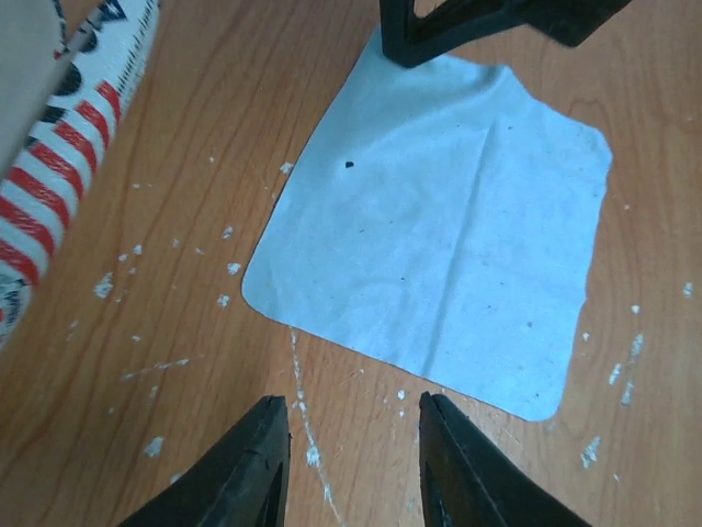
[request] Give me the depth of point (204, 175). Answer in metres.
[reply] It's 0.163 metres away.
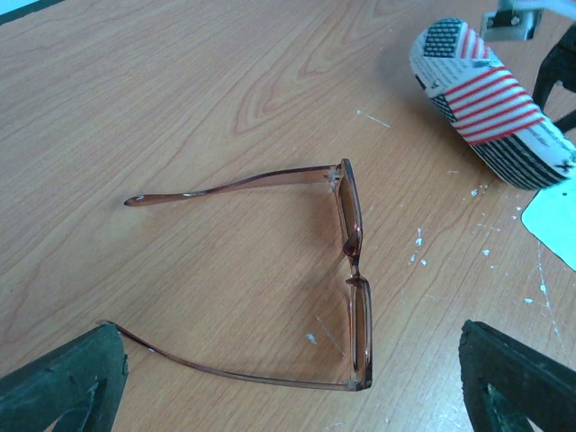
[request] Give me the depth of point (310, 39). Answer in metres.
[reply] It's 0.353 metres away.
